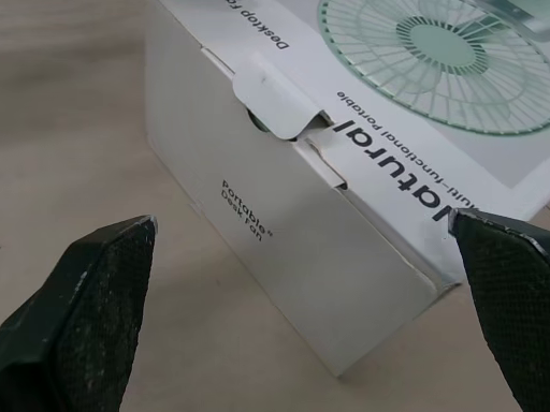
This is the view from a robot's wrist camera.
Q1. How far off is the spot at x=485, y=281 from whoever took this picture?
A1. 88 millimeters

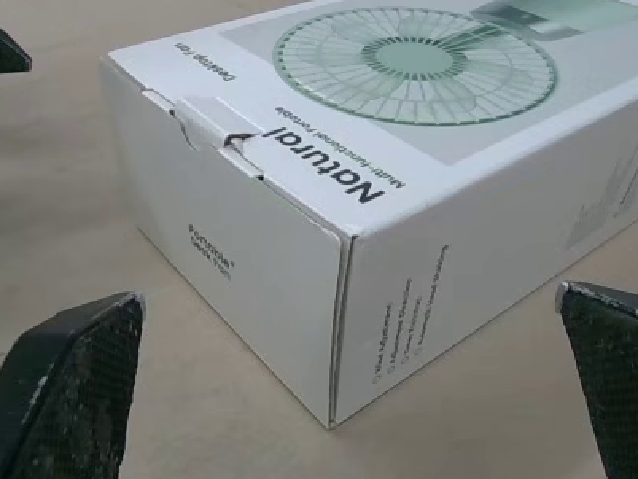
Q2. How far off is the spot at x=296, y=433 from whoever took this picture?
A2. 212 millimeters

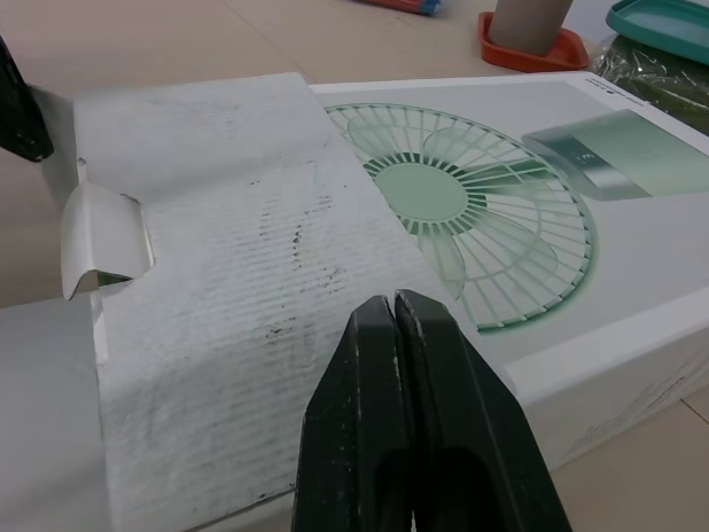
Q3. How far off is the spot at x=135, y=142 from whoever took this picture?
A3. 141 millimeters

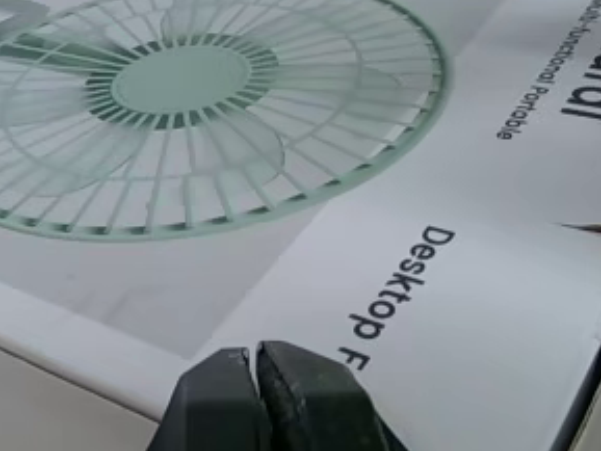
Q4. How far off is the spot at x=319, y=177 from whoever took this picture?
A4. 141 millimeters

